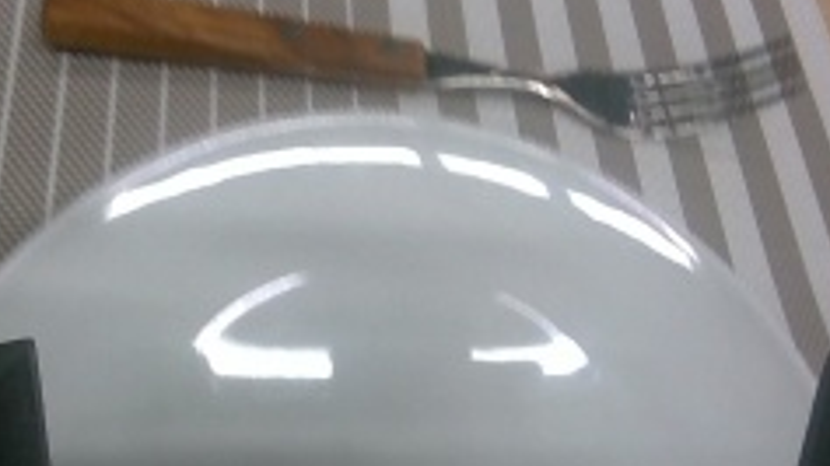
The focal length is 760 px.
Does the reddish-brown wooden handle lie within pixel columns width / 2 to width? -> no
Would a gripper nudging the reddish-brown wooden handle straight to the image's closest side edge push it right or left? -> left
